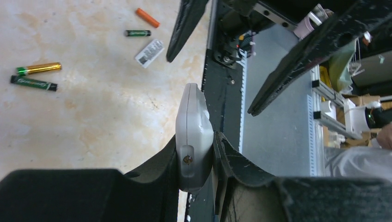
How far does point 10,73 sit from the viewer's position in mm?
225

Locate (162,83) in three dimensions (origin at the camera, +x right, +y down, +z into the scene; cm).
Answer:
(-6.4, -4.8, 35.1)

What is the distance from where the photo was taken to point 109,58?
0.298 meters

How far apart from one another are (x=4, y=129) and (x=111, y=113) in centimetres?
11.4

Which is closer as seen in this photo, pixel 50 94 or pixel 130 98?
pixel 50 94

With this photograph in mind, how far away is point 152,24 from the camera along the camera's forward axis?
352mm

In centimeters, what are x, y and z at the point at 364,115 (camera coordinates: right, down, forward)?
(69.9, 1.6, 83.7)

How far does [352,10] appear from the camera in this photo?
113mm

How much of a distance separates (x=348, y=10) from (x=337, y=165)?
41.42 inches

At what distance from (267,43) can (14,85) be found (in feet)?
1.917

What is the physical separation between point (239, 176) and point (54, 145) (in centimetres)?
25.2

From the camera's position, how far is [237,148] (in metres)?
0.437

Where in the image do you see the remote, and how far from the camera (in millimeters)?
(194, 125), 105 millimeters

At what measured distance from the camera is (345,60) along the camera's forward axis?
7.185ft

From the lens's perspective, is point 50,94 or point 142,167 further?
point 50,94

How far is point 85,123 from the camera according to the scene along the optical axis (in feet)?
0.868

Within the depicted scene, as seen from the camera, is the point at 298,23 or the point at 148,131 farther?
the point at 148,131

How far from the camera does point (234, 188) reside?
7.1 cm
